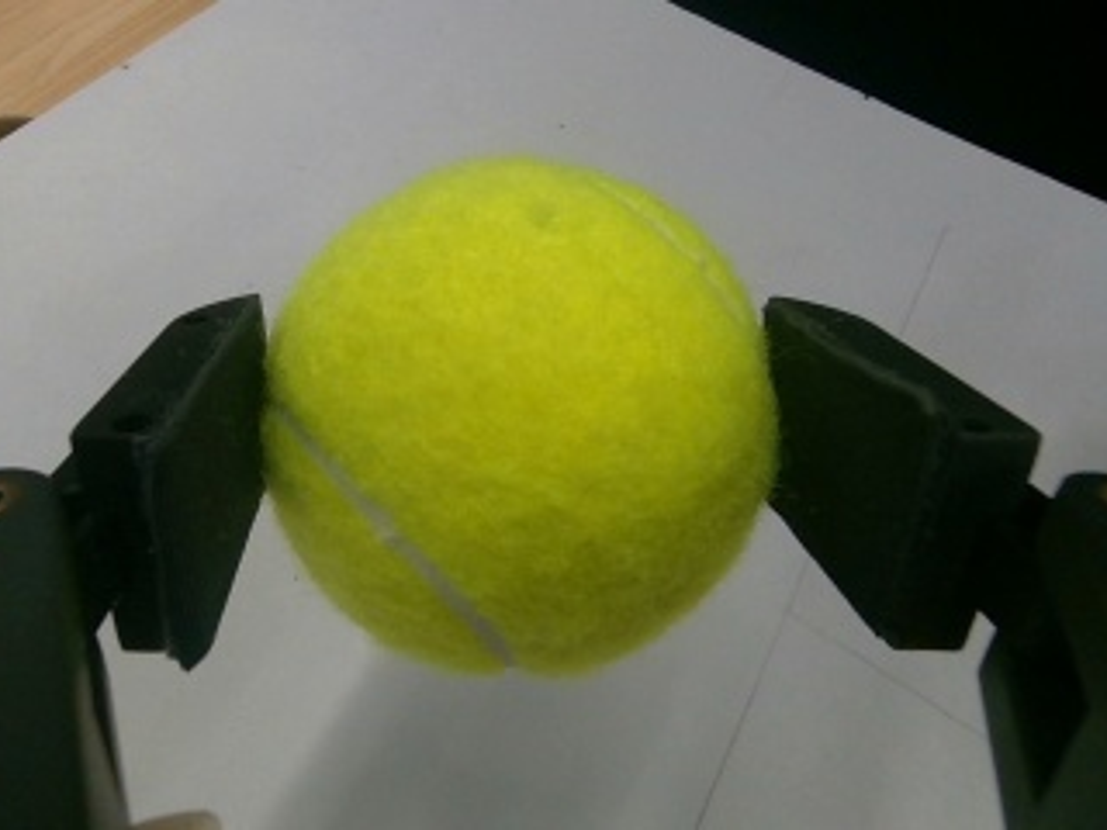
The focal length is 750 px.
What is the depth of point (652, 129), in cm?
30.9
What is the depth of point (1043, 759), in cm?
6.5
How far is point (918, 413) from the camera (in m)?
0.08
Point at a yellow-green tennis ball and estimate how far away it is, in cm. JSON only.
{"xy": [520, 406], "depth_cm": 6.5}
